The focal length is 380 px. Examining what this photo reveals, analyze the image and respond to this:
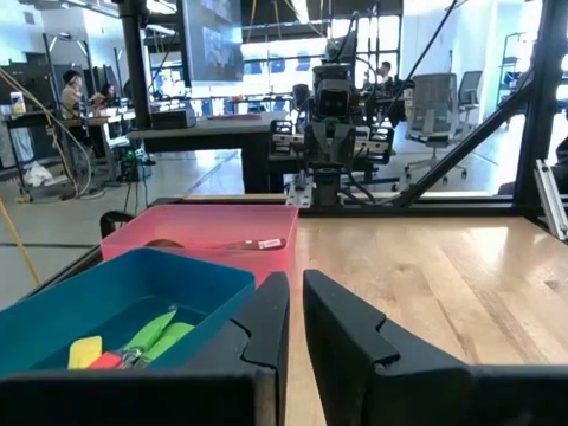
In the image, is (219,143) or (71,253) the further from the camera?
(71,253)

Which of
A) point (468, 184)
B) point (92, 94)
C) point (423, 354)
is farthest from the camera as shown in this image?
point (92, 94)

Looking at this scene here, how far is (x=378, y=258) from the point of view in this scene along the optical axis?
58.0 centimetres

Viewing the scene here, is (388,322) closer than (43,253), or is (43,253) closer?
(388,322)

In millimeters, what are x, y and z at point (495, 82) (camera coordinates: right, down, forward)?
(2458, -1531, 4666)

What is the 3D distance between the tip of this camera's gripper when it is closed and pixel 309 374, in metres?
0.278

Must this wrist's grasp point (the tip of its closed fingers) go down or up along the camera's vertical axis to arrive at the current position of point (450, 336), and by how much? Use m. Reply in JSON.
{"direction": "down", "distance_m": 0.106}

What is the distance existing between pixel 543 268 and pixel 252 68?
350.9 cm

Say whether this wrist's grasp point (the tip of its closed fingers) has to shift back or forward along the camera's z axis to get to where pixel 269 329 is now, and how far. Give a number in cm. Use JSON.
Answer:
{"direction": "back", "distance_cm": 3.9}

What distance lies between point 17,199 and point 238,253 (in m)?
4.702

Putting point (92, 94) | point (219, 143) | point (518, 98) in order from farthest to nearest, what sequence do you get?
point (92, 94)
point (219, 143)
point (518, 98)

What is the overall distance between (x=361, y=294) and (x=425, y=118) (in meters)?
4.618

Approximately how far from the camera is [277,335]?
0.068m

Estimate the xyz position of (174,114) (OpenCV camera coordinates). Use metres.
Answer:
(-0.326, -0.293, 1.118)

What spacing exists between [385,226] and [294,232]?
0.201 metres

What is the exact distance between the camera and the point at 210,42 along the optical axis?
44.55 inches

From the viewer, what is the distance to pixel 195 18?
101.2cm

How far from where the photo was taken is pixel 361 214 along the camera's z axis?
29.90 inches

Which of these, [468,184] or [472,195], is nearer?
[472,195]

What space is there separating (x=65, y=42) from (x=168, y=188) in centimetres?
276.1

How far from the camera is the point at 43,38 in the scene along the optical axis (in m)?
4.465

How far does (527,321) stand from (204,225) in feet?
1.575

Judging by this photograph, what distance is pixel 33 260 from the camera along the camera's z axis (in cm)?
262.5

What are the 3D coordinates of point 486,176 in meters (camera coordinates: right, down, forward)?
(1.795, -0.321, 3.542)

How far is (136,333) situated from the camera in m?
0.411

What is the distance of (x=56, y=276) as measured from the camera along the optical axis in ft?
1.657

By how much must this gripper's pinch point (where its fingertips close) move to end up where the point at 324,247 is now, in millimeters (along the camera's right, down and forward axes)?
(62, 36, 514)
